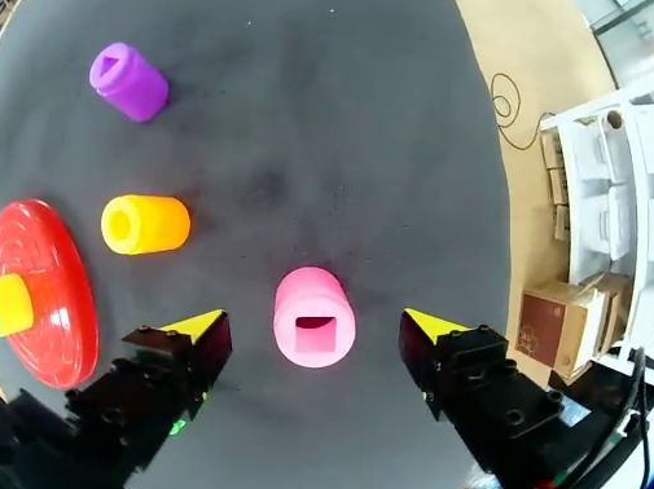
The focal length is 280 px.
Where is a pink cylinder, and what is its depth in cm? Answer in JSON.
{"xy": [310, 302], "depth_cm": 10.3}
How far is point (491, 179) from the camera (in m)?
0.169
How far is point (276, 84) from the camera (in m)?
0.158
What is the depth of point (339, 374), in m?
0.161
